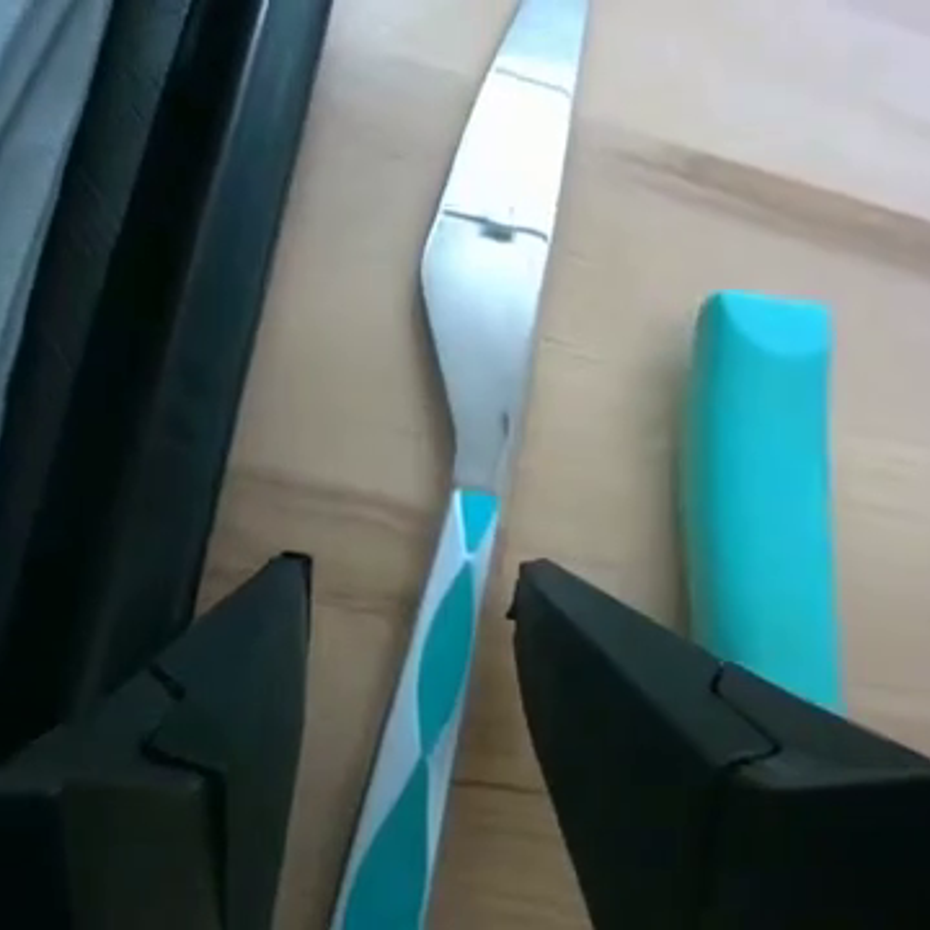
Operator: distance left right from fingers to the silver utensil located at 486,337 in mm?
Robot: 10 millimetres right
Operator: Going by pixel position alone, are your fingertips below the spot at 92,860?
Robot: no
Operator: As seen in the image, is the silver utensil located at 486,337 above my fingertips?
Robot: yes
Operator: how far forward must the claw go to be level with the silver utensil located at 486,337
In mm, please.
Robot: ~28 millimetres
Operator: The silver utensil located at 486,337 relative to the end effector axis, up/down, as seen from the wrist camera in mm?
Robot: 30 millimetres up
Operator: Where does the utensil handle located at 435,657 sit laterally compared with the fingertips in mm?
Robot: 1 millimetre right
